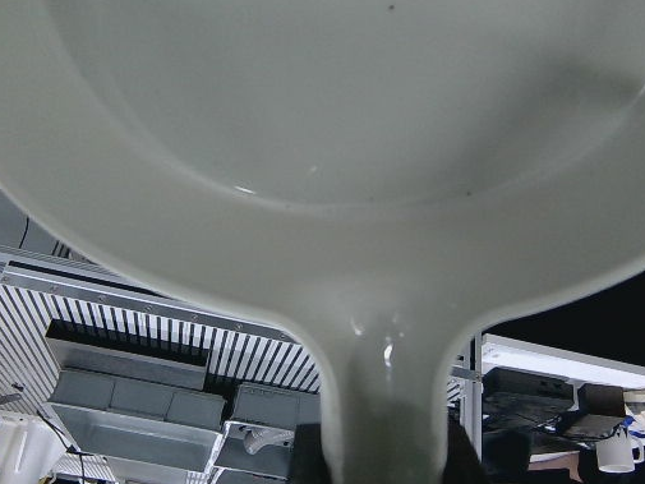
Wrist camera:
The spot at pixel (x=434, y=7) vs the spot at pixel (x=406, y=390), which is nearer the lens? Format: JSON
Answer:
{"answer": "spot at pixel (x=406, y=390)"}
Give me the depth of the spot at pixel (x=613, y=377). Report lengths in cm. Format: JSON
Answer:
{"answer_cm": 119.3}
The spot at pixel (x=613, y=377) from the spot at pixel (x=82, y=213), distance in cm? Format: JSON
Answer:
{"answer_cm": 126.5}
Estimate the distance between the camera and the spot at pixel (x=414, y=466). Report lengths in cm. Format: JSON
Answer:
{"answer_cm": 12.7}
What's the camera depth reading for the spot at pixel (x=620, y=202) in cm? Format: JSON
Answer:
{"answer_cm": 15.7}
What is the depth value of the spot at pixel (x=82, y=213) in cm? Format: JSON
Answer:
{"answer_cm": 14.7}
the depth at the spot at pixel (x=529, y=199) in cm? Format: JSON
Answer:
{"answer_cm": 17.7}
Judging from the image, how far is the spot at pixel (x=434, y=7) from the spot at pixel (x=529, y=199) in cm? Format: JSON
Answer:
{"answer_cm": 6.5}
